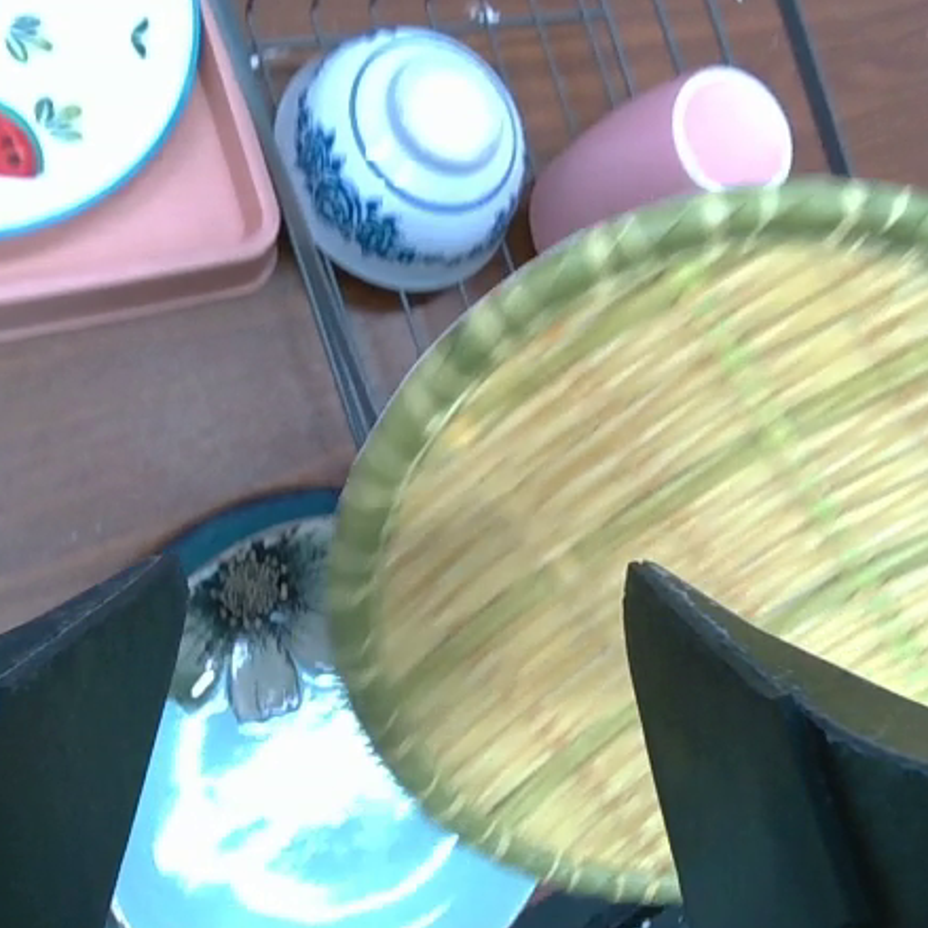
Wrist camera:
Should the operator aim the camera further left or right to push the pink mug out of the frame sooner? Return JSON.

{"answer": "left"}

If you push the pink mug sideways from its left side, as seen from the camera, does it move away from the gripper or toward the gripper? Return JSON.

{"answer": "away from the gripper"}

